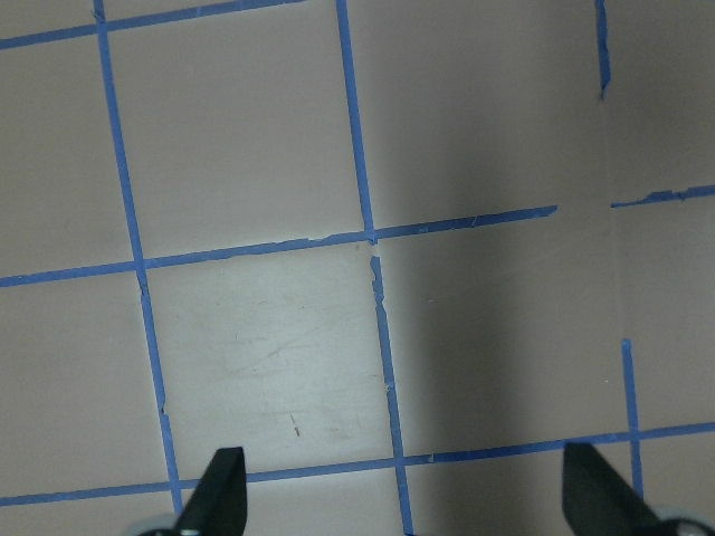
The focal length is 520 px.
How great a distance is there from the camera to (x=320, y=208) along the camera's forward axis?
510mm

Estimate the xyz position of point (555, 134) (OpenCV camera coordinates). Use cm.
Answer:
(18.5, -12.7, 49.5)

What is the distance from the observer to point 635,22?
0.482m

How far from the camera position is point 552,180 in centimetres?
50.0

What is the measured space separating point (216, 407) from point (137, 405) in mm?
82

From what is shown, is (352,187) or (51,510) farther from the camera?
(51,510)

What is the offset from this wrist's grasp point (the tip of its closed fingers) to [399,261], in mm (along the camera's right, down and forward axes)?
(25, -64, 352)

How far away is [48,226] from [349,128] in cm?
31.7

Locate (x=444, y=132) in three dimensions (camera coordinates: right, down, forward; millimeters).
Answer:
(79, -130, 498)

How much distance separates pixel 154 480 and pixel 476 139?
1.583ft

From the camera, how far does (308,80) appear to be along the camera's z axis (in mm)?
496

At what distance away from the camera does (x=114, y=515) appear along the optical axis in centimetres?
55.1

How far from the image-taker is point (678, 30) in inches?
18.97

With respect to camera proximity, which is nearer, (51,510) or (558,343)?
(558,343)

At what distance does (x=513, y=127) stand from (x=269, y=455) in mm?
411

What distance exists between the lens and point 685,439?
525mm

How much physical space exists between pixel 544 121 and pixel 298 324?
0.311 meters

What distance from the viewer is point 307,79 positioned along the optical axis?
496 mm

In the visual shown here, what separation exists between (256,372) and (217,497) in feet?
1.382

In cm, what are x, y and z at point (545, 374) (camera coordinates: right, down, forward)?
(18.5, 10.8, 52.1)

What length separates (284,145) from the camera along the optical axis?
1.653 ft

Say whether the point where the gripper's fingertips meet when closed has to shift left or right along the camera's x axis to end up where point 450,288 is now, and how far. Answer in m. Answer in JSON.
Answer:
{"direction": "right", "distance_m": 0.076}

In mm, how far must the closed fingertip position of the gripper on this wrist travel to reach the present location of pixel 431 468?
408

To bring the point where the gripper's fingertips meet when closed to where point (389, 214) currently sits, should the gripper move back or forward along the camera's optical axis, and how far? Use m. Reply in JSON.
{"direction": "forward", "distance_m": 0.348}
